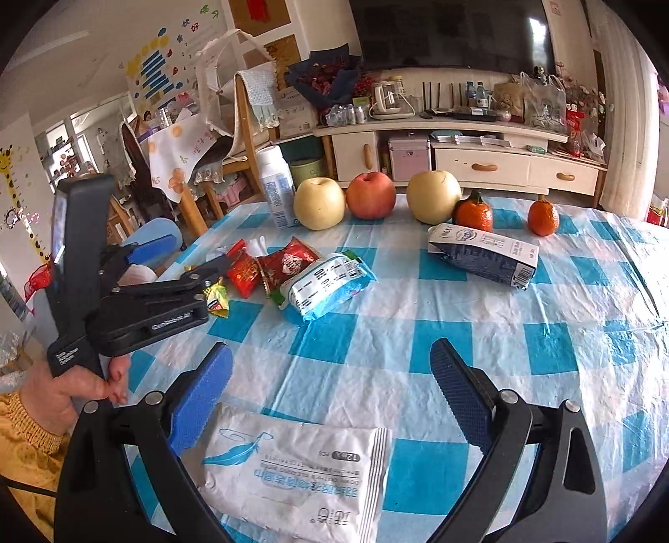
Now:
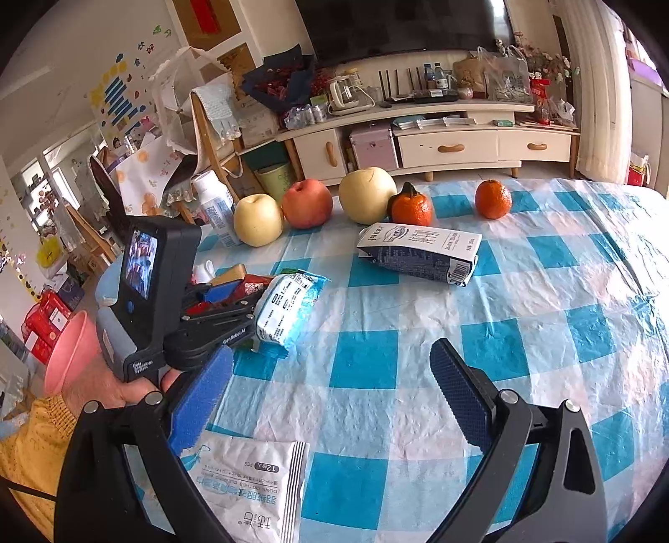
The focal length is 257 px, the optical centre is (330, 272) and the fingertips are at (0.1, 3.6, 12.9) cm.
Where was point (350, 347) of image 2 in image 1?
[427, 335]
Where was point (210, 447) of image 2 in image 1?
[273, 434]
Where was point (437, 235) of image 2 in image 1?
[503, 241]
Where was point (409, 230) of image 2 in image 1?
[477, 234]
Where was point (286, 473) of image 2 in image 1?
[367, 462]
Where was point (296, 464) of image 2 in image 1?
[378, 452]
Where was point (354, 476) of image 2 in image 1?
[437, 461]
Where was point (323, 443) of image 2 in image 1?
[405, 429]
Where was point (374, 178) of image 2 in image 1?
[446, 180]
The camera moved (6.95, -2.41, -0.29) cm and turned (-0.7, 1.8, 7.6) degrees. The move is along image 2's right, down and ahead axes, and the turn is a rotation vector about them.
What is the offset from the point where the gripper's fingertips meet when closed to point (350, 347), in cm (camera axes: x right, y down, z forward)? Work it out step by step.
Same point in image 1: (427, 335)
Lens distortion: too large to triangulate
Depth ~ 21.9 cm
Right of the camera ~ 1.7 cm
Down from the camera ~ 6.6 cm
From the fingertips = (right, down, depth) - fingertips = (1.7, 6.6, 21.9) - (0.1, 3.6, 12.9) = (1.6, 3.0, 9.0) cm
If I closed now, would that point be between the fingertips? no
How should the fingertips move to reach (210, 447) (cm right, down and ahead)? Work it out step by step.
Same point in image 1: (273, 434)
Lens distortion: too large to triangulate
Depth ~ 15.9 cm
Right of the camera ~ -10.0 cm
Down from the camera ~ 14.5 cm
From the fingertips = (right, down, depth) - fingertips = (-10.0, 14.5, 15.9) - (0.1, 3.6, 12.9) = (-10.1, 10.9, 3.0) cm
If I closed now, would that point be between the fingertips? no
